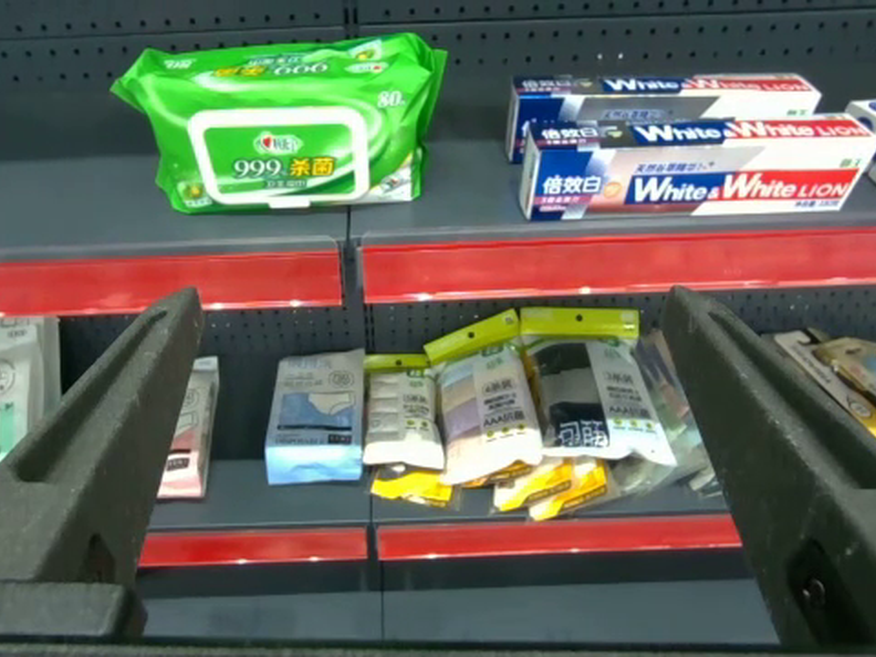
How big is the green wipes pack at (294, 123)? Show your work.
Actual size ≈ 18.3 cm
Opposite edges: (156, 133), (430, 115)
Apparent size = √((430 − 156)² + (133 − 115)²) = 275 px
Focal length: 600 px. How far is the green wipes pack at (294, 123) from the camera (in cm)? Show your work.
Depth = focal length × actual size ÷ apparent size = 600 × 18.3 ÷ 275 = 39.9 cm
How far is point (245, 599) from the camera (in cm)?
101.6
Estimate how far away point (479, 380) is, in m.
0.80
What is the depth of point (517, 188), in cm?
46.4
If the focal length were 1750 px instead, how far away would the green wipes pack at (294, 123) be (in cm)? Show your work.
Depth = focal length × actual size ÷ apparent size = 1750 × 18.3 ÷ 275 = 116.5 cm
